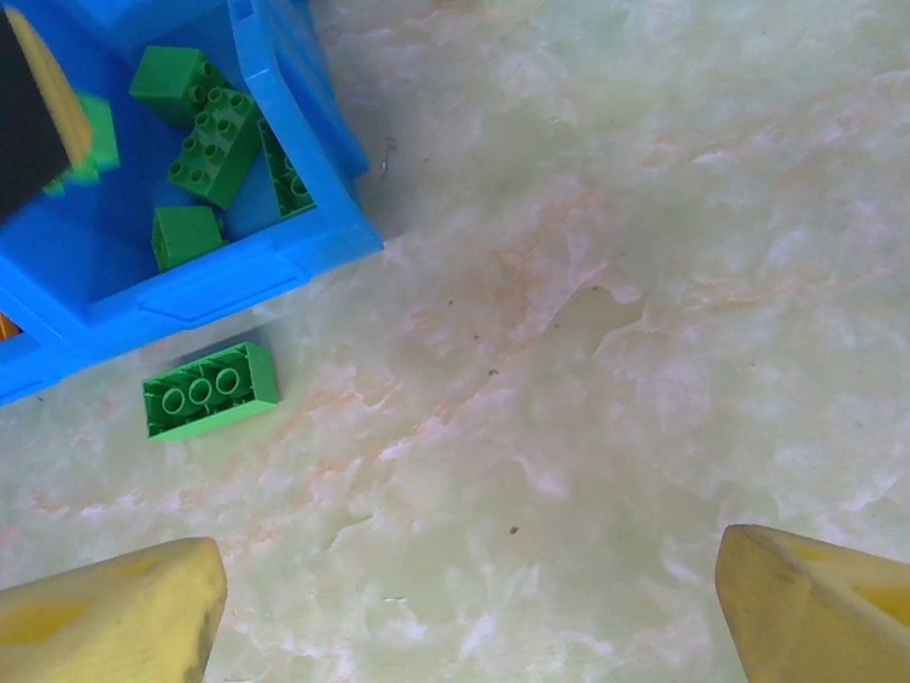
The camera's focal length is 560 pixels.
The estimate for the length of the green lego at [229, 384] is 0.067 metres.
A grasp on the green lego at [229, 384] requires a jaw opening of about 0.036 metres.
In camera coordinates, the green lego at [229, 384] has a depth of 0.281 metres.
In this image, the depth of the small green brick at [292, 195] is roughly 0.291 metres.
